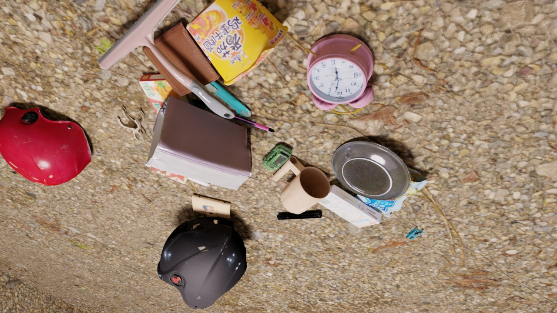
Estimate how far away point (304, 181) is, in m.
0.924
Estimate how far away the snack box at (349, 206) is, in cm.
100.4
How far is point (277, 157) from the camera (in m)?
0.914
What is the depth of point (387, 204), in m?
0.924
